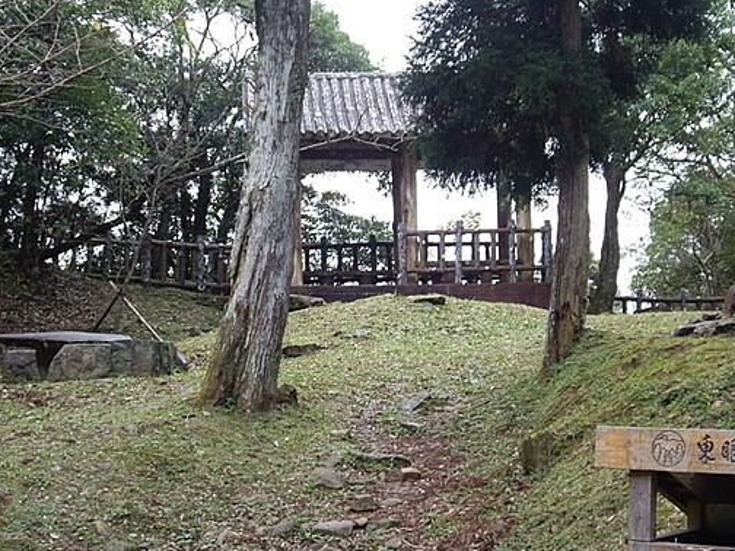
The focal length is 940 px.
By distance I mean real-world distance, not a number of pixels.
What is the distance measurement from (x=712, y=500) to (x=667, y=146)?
1705 centimetres

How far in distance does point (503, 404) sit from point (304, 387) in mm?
2536

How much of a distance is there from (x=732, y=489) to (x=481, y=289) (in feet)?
50.7

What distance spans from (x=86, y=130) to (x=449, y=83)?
835 cm

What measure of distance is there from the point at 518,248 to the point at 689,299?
388 centimetres

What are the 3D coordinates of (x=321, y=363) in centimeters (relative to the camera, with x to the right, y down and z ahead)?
(-62, 119, 1276)

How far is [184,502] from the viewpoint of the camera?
7.33 metres

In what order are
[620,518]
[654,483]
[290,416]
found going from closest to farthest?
[654,483] < [620,518] < [290,416]

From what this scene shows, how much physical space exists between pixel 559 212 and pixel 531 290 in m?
9.33

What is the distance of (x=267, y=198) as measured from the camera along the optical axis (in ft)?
32.2

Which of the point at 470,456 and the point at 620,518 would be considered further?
the point at 470,456

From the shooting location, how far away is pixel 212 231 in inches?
1015

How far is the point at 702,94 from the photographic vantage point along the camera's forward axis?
59.9 feet

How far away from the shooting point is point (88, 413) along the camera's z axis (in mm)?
9235

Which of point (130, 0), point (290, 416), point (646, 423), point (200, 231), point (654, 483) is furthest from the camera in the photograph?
point (200, 231)

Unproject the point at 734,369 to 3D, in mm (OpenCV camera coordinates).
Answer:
(2603, 667, 6692)

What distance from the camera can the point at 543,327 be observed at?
51.4 ft

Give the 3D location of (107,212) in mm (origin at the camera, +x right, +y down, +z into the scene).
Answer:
(-5782, -1410, 20885)

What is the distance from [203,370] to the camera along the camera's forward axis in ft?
40.1

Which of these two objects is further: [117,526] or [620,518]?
[117,526]

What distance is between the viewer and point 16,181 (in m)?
17.9

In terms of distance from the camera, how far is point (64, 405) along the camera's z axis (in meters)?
9.78

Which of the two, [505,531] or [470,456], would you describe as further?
[470,456]
